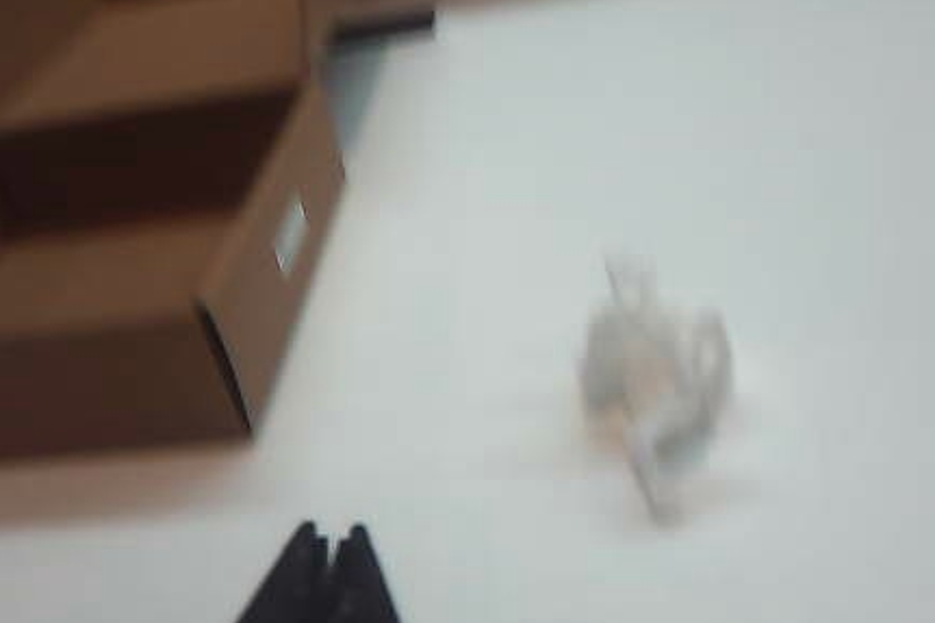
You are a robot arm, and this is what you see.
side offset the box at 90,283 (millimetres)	left by 165
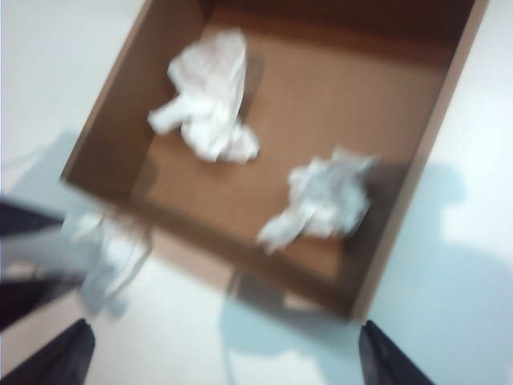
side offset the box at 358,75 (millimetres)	right by 71
